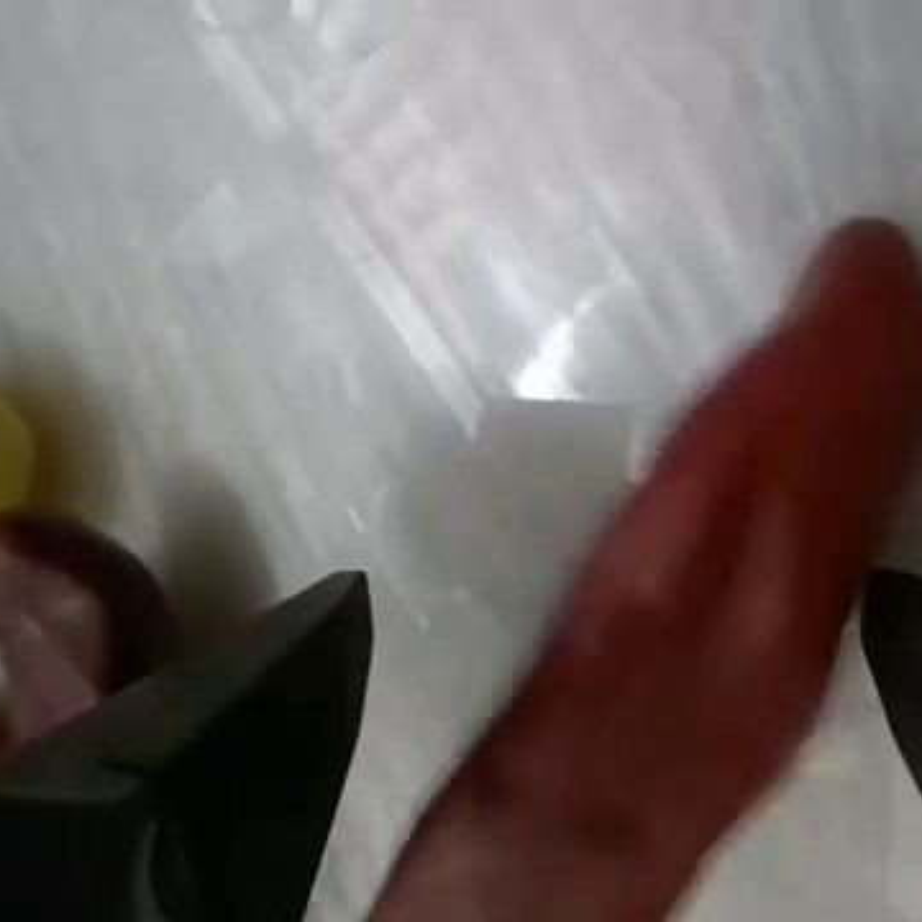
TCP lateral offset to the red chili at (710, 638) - 1.0 centimetres right
